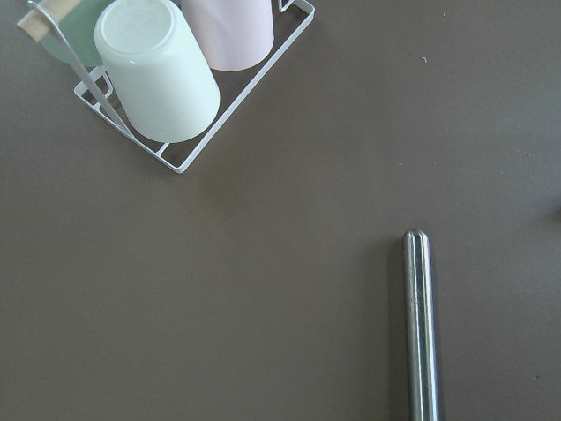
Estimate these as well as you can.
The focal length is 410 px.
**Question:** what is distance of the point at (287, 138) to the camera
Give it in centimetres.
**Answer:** 42

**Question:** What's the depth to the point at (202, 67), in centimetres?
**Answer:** 29

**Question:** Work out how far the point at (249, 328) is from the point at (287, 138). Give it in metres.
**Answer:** 0.19

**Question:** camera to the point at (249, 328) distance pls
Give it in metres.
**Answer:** 0.37

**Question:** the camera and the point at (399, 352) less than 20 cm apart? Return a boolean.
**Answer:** False

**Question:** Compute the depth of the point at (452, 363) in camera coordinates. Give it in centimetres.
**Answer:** 38

